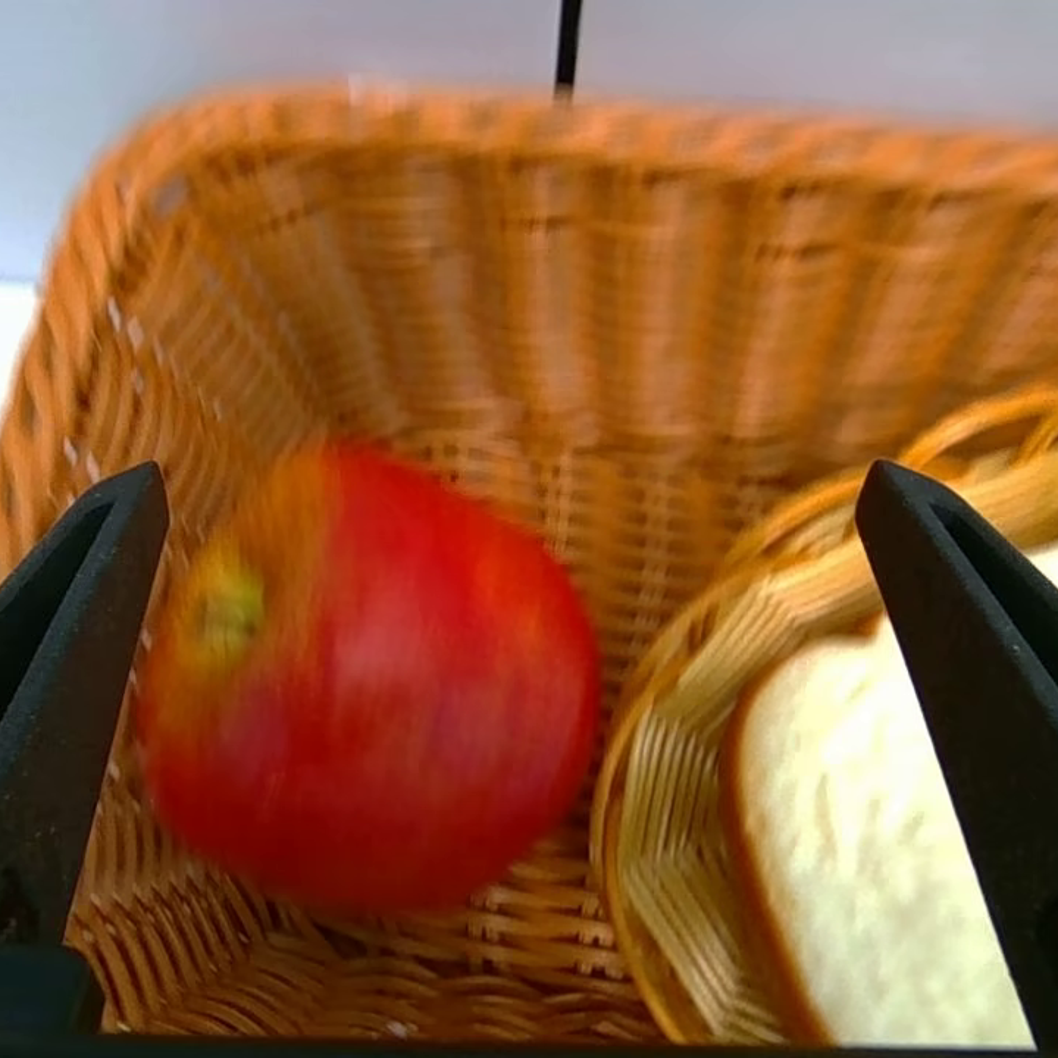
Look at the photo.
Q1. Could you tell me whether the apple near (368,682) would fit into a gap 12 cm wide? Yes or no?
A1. yes

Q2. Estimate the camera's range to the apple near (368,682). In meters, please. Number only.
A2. 0.140

